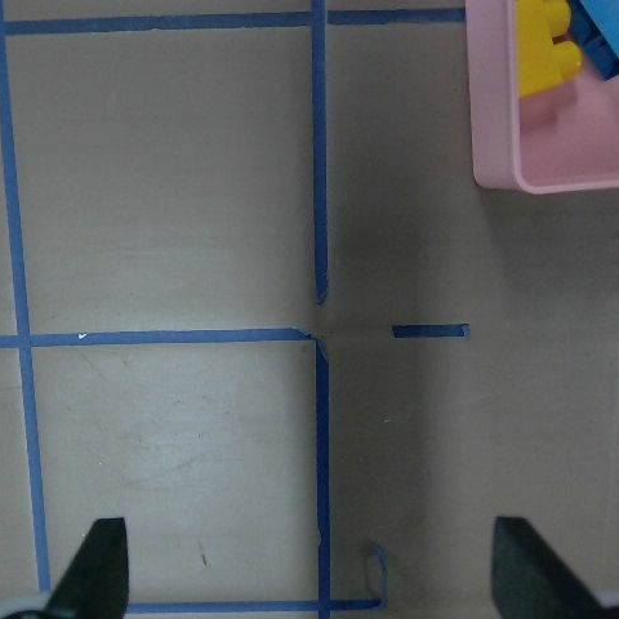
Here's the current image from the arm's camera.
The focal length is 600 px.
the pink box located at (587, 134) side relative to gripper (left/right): Right.
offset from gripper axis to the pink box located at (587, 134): Right by 22.8 centimetres and up by 15.8 centimetres.
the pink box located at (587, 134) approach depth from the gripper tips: 31.5 centimetres.
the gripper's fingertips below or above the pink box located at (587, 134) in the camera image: Below.
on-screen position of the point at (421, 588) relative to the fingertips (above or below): Below.
